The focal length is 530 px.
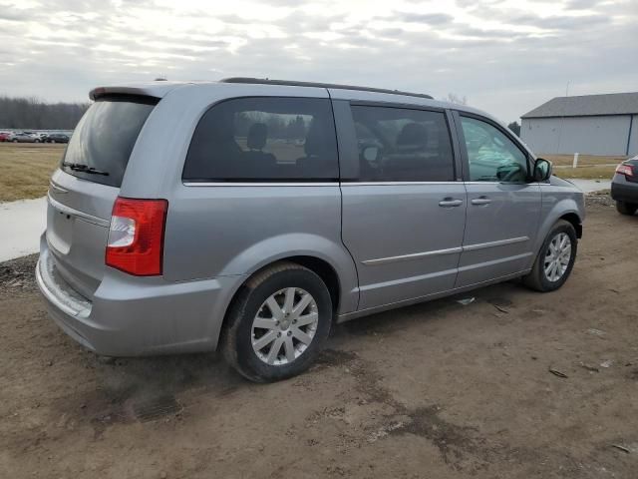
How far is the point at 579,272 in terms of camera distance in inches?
244

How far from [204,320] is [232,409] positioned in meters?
0.56

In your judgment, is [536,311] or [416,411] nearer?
[416,411]

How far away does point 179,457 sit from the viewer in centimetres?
264

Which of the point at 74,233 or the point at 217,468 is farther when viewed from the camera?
the point at 74,233

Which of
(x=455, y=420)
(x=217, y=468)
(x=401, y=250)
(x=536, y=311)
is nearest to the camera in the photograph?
(x=217, y=468)

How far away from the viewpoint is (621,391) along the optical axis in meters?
3.40

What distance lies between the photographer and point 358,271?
3643mm

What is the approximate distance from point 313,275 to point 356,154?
88 cm

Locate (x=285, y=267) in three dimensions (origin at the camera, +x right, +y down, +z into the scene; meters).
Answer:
(-0.20, 0.17, 3.23)

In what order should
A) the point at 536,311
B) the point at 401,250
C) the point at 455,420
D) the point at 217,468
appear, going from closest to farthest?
the point at 217,468 → the point at 455,420 → the point at 401,250 → the point at 536,311

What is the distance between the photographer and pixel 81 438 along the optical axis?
2773mm

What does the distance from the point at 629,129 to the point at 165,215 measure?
199 ft

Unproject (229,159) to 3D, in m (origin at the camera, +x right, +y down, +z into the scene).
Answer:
(-0.51, -0.46, 3.03)

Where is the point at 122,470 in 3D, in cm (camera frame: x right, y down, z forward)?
(-94, 111, 254)

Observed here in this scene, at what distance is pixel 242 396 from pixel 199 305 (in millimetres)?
693

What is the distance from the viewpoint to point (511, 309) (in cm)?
490

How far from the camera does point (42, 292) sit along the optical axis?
3322 millimetres

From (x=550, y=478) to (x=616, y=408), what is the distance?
3.12 ft

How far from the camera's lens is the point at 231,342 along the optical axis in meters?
3.12

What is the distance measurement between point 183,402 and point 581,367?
107 inches

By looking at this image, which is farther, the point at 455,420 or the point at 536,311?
the point at 536,311

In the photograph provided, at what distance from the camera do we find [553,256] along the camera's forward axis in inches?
211
